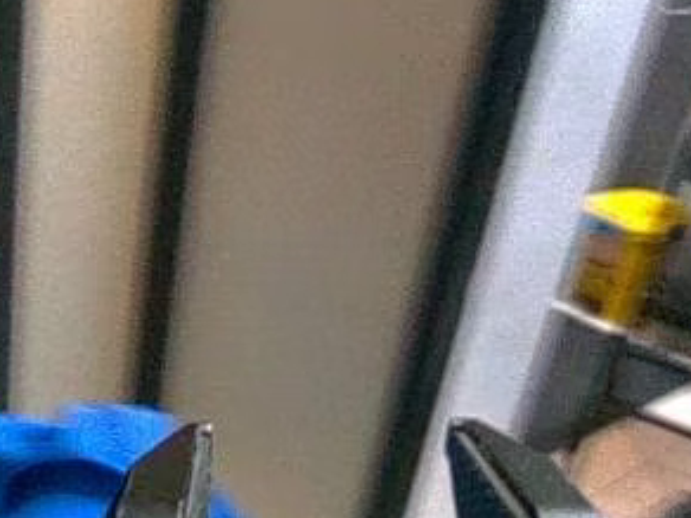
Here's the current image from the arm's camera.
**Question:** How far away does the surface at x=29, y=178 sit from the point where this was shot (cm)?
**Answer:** Roughly 83.7 centimetres.

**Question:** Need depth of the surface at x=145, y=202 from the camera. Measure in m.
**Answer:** The depth is 0.921 metres.

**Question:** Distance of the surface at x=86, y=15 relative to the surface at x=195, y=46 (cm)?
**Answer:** Roughly 11.4 centimetres in a straight line.

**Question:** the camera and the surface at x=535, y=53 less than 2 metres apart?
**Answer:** yes

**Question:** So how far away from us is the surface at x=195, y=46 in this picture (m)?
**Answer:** Estimated at 0.897 metres.

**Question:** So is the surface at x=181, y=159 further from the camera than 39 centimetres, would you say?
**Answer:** yes

